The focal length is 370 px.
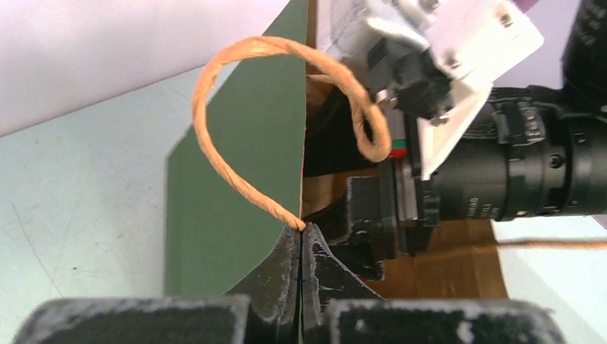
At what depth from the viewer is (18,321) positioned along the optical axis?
0.361 metres

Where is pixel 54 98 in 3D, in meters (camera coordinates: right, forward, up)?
(-0.317, 0.478, 0.093)

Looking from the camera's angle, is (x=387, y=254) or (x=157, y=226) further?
(x=157, y=226)

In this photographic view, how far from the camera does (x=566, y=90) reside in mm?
154

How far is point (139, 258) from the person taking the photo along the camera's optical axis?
1.374 feet

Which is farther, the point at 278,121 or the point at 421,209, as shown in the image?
the point at 278,121

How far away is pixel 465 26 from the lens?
0.306ft

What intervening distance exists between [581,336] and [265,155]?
0.530 metres

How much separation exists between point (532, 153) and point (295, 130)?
101 mm

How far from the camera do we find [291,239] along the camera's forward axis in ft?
0.398

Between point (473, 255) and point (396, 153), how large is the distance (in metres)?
0.099

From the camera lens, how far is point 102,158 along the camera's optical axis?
0.478m

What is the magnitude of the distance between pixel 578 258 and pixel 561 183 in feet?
1.667

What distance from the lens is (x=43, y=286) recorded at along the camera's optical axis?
0.383 metres

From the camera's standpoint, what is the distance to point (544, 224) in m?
0.568

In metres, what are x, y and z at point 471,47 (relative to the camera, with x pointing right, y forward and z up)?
(0.041, 0.092, 0.030)

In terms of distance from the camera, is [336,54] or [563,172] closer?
[336,54]
